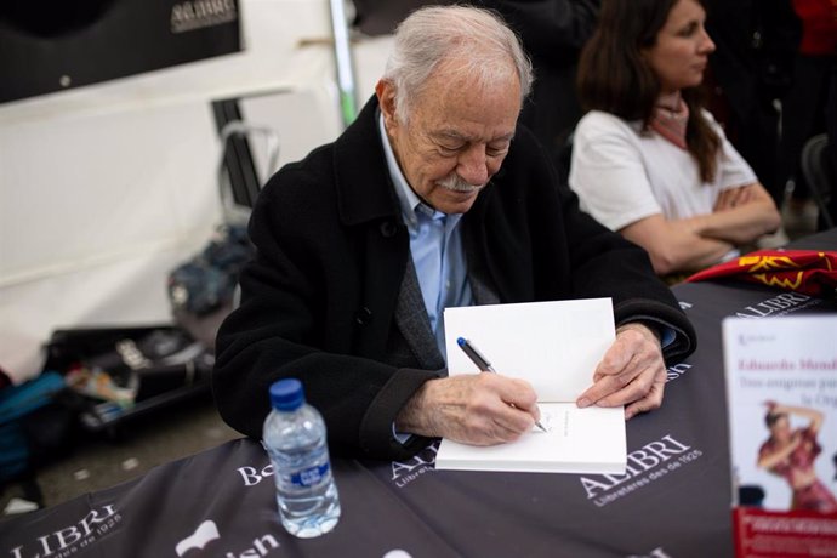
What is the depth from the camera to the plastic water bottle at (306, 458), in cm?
95.4
